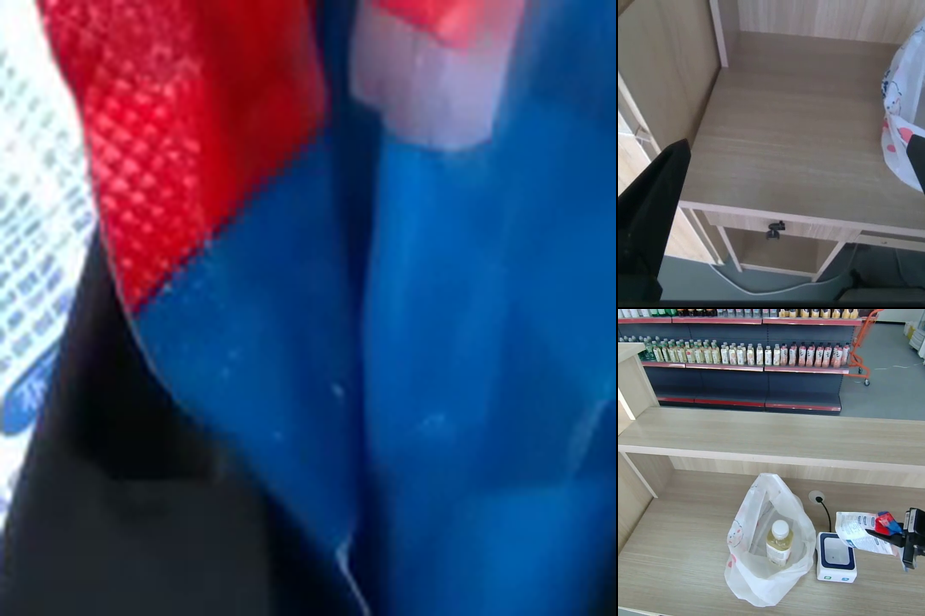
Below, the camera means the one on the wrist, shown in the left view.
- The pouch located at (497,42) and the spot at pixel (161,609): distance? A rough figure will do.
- roughly 0.04 m
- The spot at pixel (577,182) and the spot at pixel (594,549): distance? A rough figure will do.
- roughly 0.02 m
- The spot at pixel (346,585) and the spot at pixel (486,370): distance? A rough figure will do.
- roughly 0.02 m
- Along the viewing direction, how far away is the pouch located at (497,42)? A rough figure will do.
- roughly 0.06 m
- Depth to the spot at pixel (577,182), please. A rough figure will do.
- roughly 0.06 m
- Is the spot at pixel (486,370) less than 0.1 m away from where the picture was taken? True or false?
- true
